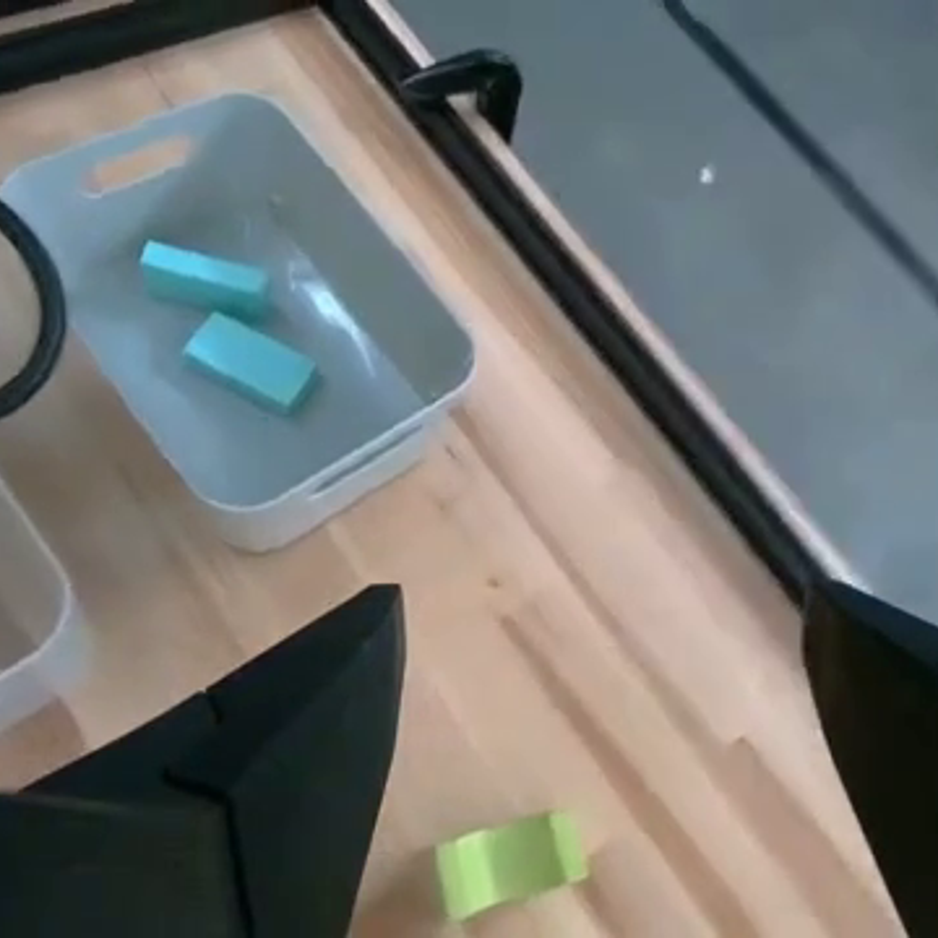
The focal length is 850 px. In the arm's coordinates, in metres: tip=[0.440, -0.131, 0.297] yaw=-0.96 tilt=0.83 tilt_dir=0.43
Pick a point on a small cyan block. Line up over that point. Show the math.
Small cyan block: pixel (233, 350)
Going straight down, the gripper lands at: (428, 805)
Error right in the picture ≈ -0.112 m
Error up in the picture ≈ 0.210 m
Picture right, in the arm's axes = (cos(yaw), sin(yaw)) = (cos(-0.96), sin(-0.96)) = (0.574, -0.819)
Picture up, in the arm's axes = (-sin(yaw), cos(yaw)) = (0.819, 0.574)
Move = error right × picture right + error up × picture up = -0.112 × (0.574, -0.819) + 0.210 × (0.819, 0.574) = (0.108, 0.212) m
New position = tip + move = (0.440, -0.131) + (0.108, 0.212) = (0.548, 0.081) m
Distance to move = √(0.108² + 0.212²) = 0.238 m
Lined up before moving (within 0.02 m)? 0.238 ≥ 0.02, so no
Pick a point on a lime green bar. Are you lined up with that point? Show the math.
Lime green bar: pixel (509, 861)
Going straight down, the gripper lands at: (428, 805)
Error right in the picture ≈ 0.036 m
Error up in the picture ≈ -0.022 m
Picture right, in the arm's axes = (cos(yaw), sin(yaw)) = (cos(-0.96), sin(-0.96)) = (0.574, -0.819)
Picture up, in the arm's axes = (-sin(yaw), cos(yaw)) = (0.819, 0.574)
Move = error right × picture right + error up × picture up = 0.036 × (0.574, -0.819) + (-0.022) × (0.819, 0.574) = (0.003, -0.042) m
New position = tip + move = (0.440, -0.131) + (0.003, -0.042) = (0.443, -0.173) m
Distance to move = √(0.003² + (-0.042)²) = 0.042 m
Lined up (within 0.02 m)? 0.042 ≥ 0.02, so no
